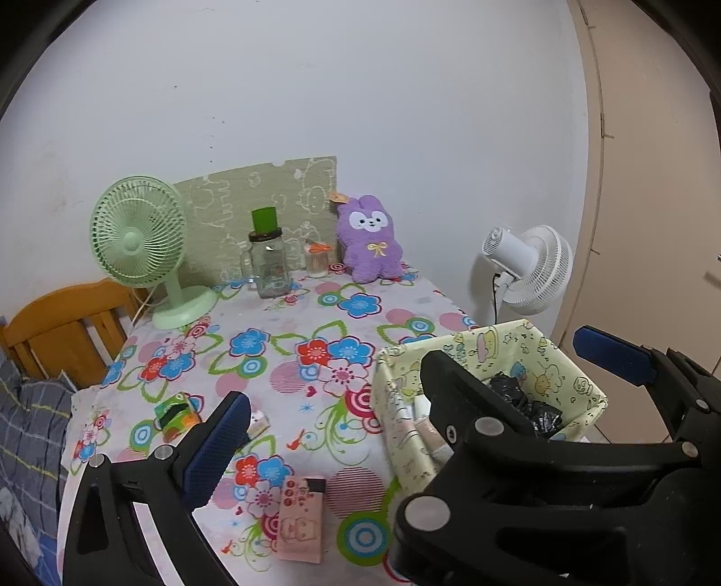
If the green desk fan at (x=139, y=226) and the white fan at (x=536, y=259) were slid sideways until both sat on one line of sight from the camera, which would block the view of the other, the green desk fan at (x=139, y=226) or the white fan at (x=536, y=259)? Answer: the green desk fan
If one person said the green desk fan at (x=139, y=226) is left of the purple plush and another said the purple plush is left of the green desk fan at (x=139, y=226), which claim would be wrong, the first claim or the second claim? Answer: the second claim
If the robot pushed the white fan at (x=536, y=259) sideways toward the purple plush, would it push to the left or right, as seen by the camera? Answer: left
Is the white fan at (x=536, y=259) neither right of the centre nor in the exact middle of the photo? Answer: no
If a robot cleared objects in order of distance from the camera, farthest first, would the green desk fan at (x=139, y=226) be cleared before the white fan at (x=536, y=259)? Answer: no
